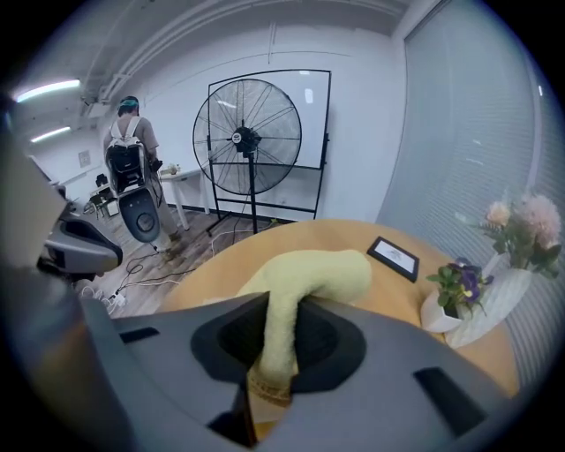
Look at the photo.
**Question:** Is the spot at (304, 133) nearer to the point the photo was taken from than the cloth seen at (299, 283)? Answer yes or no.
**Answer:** no

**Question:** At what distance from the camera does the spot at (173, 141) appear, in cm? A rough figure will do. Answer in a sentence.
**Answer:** The range from the camera to the spot at (173, 141) is 149 centimetres.

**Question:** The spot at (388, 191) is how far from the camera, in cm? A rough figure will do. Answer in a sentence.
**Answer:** The spot at (388, 191) appears at a camera distance of 110 centimetres.

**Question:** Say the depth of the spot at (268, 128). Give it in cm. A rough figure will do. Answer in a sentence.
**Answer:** The spot at (268, 128) sits 74 centimetres from the camera.

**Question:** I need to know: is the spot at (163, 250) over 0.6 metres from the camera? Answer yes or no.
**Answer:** yes

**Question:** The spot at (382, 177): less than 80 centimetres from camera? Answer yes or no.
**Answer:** no

